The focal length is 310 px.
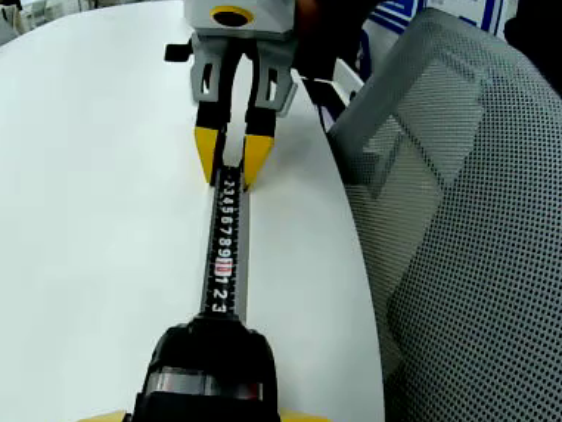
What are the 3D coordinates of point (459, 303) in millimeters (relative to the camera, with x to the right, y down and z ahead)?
(119, 52, 174)

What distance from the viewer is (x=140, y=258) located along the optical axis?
198 millimetres

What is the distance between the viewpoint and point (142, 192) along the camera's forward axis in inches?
9.65

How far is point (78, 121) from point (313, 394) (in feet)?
1.26

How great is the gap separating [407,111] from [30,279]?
355 millimetres

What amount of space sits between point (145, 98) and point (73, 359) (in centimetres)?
34.5

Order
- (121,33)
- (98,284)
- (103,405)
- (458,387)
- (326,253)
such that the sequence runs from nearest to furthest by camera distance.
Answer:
1. (103,405)
2. (458,387)
3. (98,284)
4. (326,253)
5. (121,33)

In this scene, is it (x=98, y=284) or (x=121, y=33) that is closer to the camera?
(x=98, y=284)

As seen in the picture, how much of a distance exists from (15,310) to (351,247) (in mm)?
252

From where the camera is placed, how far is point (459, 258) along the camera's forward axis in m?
0.19

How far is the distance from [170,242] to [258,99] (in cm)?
13.0

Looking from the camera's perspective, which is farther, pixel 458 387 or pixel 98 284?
pixel 98 284

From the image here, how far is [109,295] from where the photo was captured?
17.4cm

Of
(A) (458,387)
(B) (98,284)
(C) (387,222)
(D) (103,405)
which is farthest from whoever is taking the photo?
(C) (387,222)

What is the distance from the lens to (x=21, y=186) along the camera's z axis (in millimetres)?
231

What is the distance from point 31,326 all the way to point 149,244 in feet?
0.34

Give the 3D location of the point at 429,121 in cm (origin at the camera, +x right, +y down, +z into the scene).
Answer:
(13.5, -8.3, 25.2)

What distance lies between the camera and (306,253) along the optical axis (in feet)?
0.75

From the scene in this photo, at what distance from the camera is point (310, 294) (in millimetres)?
203

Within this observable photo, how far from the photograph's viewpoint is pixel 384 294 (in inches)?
9.10

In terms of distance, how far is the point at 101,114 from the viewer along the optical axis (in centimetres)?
33.8

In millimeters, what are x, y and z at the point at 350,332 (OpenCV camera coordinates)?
(47, 75, 188)

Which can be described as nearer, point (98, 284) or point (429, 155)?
point (98, 284)
